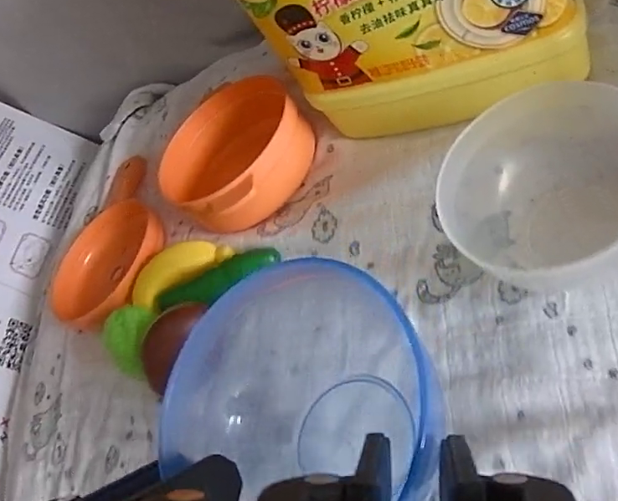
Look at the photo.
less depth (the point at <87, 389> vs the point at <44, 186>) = The point at <87, 389>
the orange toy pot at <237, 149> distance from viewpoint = 382 millimeters
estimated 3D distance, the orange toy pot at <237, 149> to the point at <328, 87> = 97 millimeters
